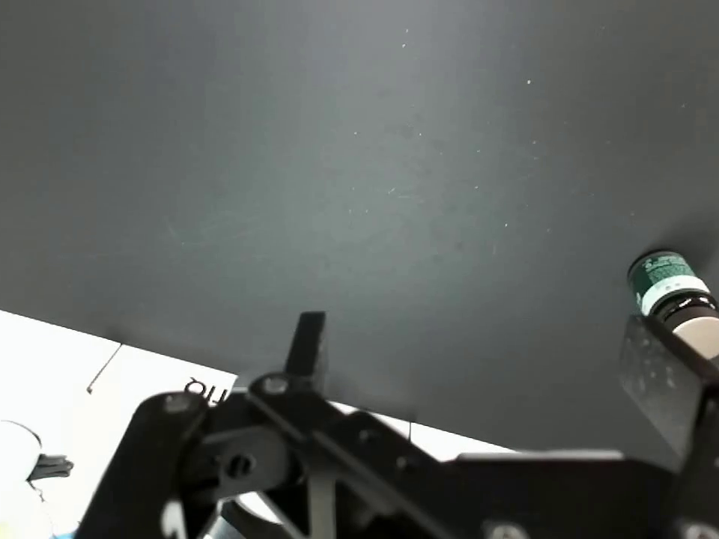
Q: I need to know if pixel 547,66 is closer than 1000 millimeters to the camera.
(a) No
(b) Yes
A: (b)
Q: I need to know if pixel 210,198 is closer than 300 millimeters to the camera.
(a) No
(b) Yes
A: (a)
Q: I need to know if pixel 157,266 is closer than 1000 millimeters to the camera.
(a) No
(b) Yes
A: (b)
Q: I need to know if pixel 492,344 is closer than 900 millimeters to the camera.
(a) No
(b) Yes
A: (b)
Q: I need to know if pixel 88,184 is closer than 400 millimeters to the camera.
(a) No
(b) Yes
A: (a)
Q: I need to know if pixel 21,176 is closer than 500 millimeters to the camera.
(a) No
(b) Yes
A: (a)
